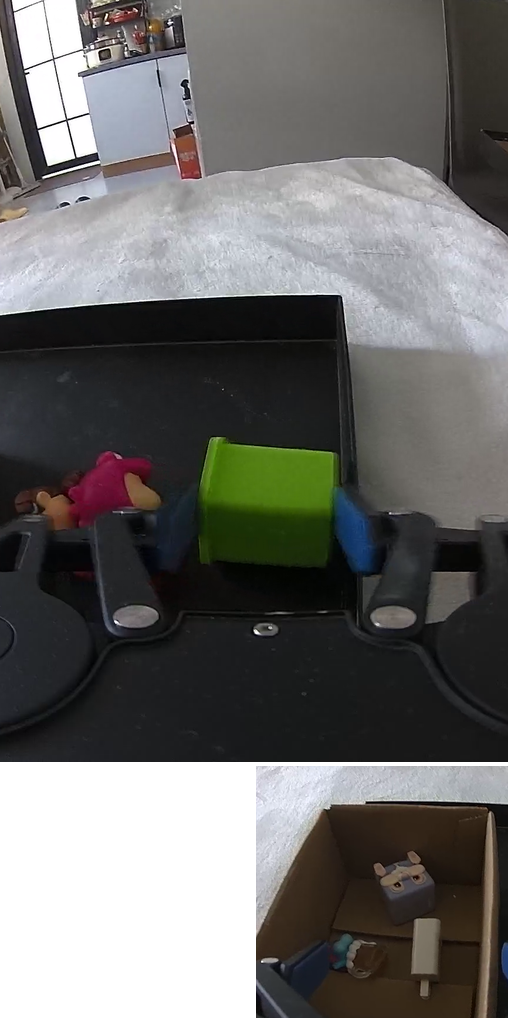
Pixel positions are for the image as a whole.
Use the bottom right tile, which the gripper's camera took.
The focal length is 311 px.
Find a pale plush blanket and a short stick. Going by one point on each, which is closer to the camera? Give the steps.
Pale plush blanket: pixel (463, 767), depth ≈ 51.6 cm
Short stick: pixel (426, 951), depth ≈ 23.3 cm
Depths: 23.3 < 51.6
Closer to the camera: short stick
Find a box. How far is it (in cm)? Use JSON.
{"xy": [490, 909], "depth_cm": 19.0}
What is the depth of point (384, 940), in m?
0.281
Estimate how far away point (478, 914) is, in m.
0.288
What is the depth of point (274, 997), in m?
0.073
